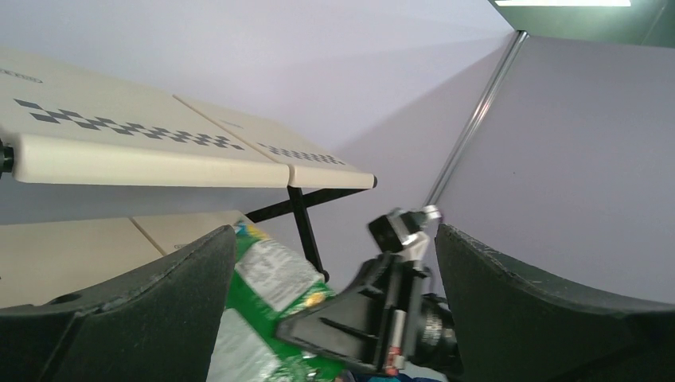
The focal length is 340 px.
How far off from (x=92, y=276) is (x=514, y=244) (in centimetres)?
90.7

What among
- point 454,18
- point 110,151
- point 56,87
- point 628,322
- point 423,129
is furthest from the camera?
point 423,129

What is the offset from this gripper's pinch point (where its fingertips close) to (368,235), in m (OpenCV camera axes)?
(0.091, 0.115, 0.905)

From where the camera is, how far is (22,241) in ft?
1.179

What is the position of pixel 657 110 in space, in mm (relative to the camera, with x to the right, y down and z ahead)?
(694, -178, 738)

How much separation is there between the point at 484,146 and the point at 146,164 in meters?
1.001

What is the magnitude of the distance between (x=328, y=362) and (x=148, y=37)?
56.3cm

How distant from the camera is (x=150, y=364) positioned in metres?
0.082

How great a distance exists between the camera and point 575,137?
84.9 centimetres

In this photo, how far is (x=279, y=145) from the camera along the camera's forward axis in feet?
1.577

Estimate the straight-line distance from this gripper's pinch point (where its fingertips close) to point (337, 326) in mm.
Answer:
141

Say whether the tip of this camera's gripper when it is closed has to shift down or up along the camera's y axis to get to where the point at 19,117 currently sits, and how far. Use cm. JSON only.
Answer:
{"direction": "up", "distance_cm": 6.2}

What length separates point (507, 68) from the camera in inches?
41.09

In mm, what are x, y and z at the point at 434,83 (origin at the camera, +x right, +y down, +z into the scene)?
(259, -296, 930)

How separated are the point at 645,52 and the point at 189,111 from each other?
3.241 ft

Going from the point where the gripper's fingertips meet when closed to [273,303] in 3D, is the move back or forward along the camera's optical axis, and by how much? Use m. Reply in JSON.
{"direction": "forward", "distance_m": 0.109}

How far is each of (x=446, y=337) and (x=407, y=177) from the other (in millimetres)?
768

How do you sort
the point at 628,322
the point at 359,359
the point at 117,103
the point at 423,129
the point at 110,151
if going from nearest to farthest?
1. the point at 628,322
2. the point at 110,151
3. the point at 359,359
4. the point at 117,103
5. the point at 423,129

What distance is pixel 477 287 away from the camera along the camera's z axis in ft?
0.340

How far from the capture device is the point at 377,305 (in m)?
0.282

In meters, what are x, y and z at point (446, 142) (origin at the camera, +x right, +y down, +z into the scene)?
(0.336, -0.155, 1.064)

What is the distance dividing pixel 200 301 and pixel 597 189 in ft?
3.065

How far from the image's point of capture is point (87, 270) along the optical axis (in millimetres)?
360

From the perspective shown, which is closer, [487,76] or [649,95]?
[649,95]

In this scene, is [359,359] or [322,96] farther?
[322,96]

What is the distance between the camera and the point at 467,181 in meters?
1.058

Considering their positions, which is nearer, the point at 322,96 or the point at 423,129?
the point at 322,96
